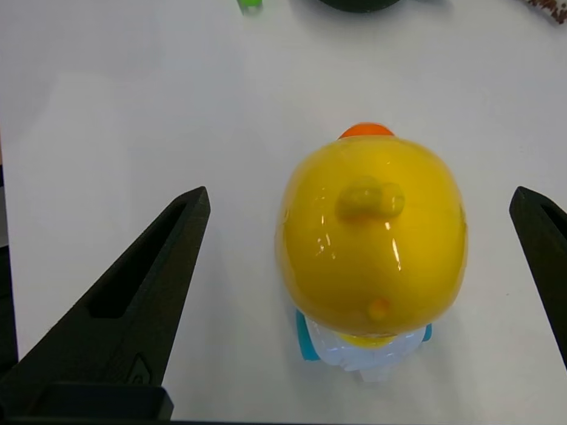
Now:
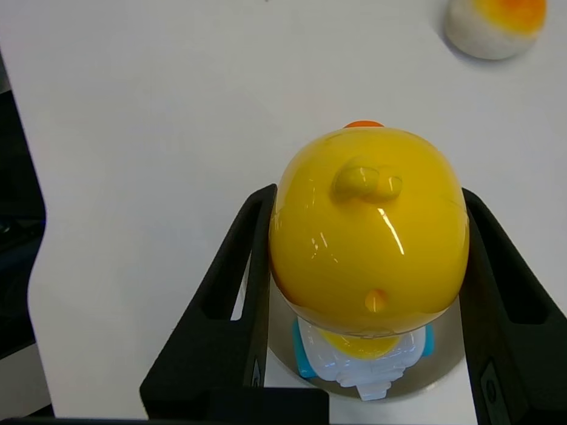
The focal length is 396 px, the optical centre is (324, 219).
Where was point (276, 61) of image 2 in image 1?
[426, 369]
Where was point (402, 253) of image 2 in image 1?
moved
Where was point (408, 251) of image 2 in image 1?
moved
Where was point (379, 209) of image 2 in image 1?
moved
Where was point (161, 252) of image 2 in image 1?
out of view
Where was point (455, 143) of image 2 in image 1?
out of view
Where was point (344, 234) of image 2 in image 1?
moved
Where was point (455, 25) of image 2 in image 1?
out of view
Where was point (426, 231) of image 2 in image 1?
moved
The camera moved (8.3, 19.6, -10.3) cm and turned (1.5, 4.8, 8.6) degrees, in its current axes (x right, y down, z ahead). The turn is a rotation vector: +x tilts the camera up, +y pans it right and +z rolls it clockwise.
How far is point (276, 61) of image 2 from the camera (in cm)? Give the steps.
Same point in image 1: (426, 369)
Lens distortion: small
With the camera's turn undone = (426, 369) rotated by (-1.5, -4.8, -8.6) degrees = (414, 363)
Shift in y = 363 - 61 = 302 px
Pixels from centre = 363 - 219 = 144 px
Depth = (focal length · move down - pixels from centre · move ahead) / shift = (396 · 19.6 - 144 · (-10.3)) / 302 = (7761.6 - (-1483.2)) / 302 = 9244.8 / 302 = 30.6 cm
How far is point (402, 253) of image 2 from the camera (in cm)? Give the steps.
Same point in image 1: it moved, so can't triangulate
Estimated depth ≈ 9.3 cm
